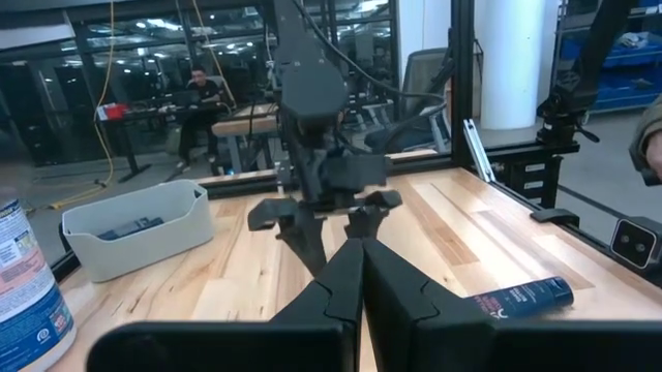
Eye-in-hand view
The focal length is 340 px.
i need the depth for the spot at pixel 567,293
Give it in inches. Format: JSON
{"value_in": 12.5}

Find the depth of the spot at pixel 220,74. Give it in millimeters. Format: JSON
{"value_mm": 3841}

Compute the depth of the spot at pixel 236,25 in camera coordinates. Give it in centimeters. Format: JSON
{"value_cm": 397.0}

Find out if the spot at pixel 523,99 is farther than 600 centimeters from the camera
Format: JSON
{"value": false}

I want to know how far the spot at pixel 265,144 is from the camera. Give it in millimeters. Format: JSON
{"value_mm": 3050}

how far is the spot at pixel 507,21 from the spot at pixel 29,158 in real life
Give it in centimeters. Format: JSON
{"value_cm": 588.0}

